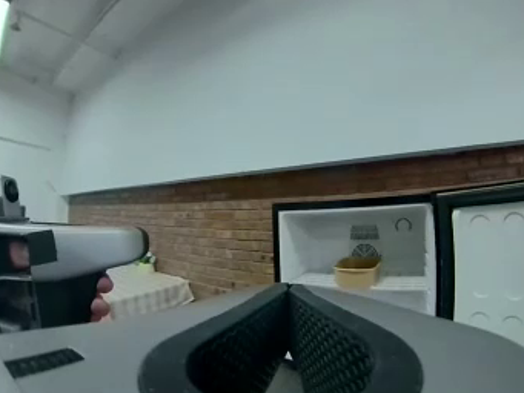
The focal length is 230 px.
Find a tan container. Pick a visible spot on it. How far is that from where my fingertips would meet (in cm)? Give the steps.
Where the fingertips would meet: pixel (283, 276), depth ≈ 10.7 cm
Tan container: pixel (352, 272), depth ≈ 55.3 cm
Ahead = object depth - fingertip depth = 55.3 - 10.7 = 44.6 cm
Right of the fingertips ≈ 14.5 cm
Down from the fingertips ≈ 21.4 cm
Straight-line distance = √(ahead² + right² + down²) = √(44.6² + 14.5² + 21.4²) = 51.5 cm
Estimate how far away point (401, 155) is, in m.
0.927
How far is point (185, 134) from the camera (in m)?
1.462
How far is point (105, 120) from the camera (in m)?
2.116
